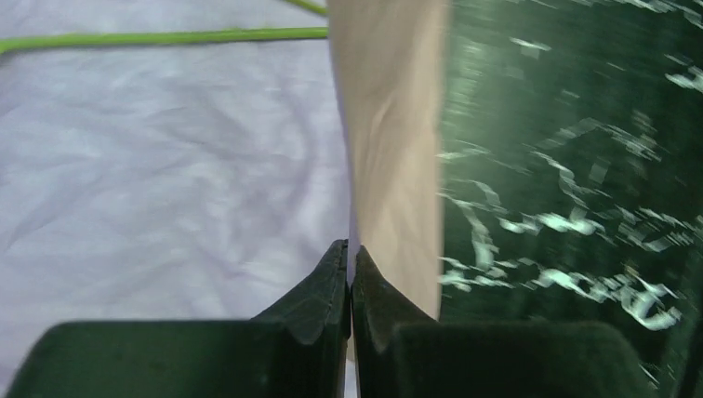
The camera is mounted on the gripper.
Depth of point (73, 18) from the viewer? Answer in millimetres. Roughly 210 millimetres
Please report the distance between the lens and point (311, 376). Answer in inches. Roughly 1.9 inches
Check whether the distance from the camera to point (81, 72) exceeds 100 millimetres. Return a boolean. True
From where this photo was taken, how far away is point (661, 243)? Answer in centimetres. Roughly 23.5 centimetres
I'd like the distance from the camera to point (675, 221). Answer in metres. Roughly 0.235 metres
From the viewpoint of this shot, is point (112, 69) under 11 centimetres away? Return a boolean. False
